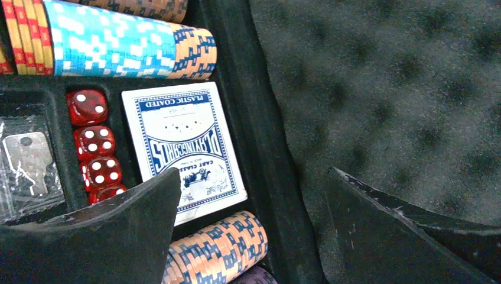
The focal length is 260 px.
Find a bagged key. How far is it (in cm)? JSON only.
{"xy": [30, 189], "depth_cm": 13.2}
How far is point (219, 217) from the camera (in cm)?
18.9
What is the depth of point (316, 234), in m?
0.206
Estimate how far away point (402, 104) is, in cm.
17.8
